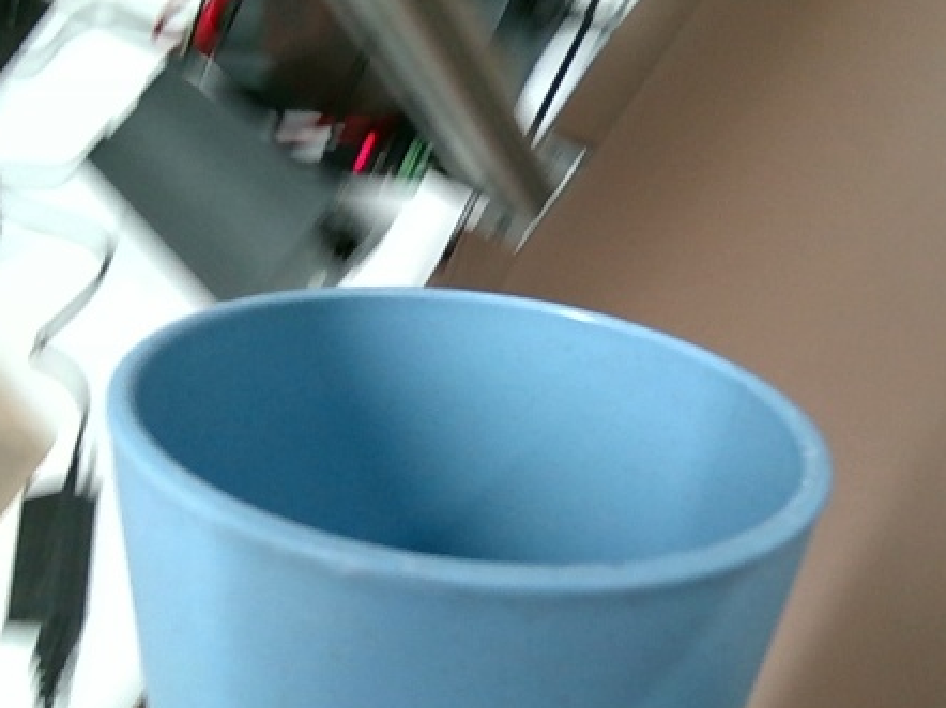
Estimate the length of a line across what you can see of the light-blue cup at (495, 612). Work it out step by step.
Real size ~ 6.5 cm
Edge pixels: (138, 612), (777, 612)
Apparent size = 777 - 138 = 639 px
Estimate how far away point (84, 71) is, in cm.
77.3
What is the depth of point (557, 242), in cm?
52.3
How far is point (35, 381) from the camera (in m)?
0.663
